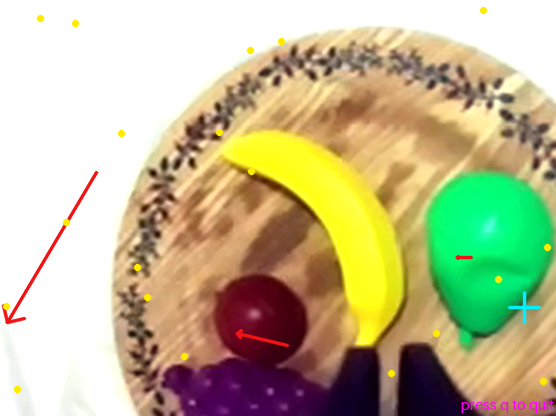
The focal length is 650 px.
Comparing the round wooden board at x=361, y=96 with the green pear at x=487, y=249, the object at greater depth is the round wooden board.
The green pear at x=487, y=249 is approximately 6.8 cm in width.
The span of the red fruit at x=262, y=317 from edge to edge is 5.5 cm.
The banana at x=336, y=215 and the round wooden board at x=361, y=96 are 8.7 cm apart.
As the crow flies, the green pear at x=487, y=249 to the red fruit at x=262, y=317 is 13.0 cm.
